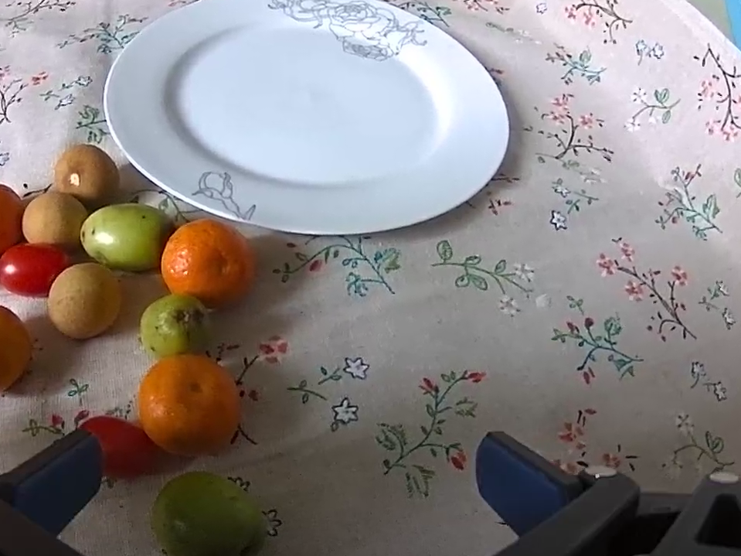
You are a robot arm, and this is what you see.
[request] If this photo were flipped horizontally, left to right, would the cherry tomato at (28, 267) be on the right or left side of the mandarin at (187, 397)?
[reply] Right.
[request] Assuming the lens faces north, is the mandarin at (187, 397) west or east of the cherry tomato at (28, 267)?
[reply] East.
